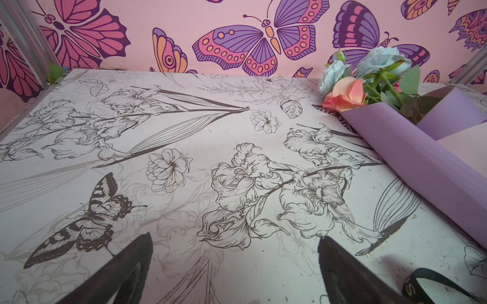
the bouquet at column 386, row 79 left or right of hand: Right
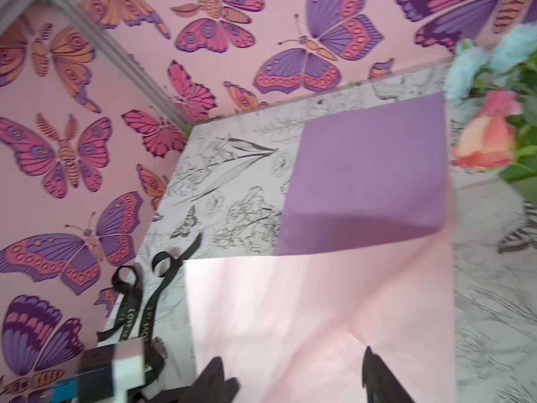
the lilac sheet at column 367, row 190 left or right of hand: Right
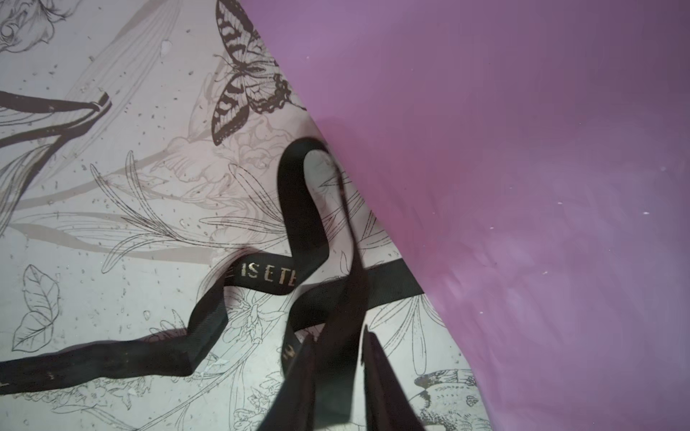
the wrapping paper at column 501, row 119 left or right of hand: Right
